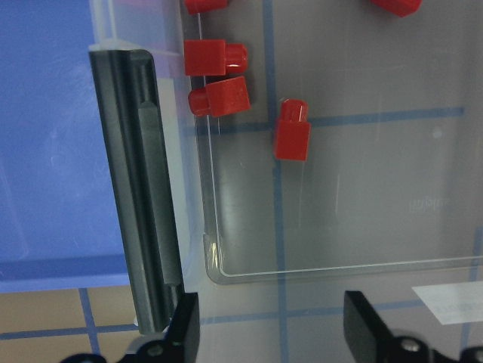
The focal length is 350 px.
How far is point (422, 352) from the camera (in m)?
0.104
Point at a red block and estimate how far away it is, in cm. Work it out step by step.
Location: (292, 131)
Edges: (289, 159), (296, 100)
Size in the image = √((296 - 289)² + (159 - 100)²) = 59 px
True size ≈ 5.7 cm
Depth = focal length · true size / size in the image = 350 · 5.7 / 59 = 33.8 cm
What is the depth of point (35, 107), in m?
0.359
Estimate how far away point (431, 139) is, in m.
0.382
